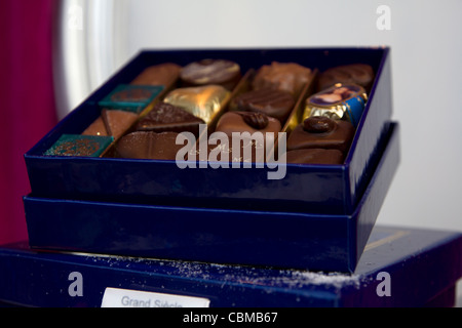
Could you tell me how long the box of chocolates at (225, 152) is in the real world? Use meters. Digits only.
0.141
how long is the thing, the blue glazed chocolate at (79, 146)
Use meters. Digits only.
0.028
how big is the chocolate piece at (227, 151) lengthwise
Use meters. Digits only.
0.028
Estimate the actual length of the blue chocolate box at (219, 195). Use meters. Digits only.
0.133
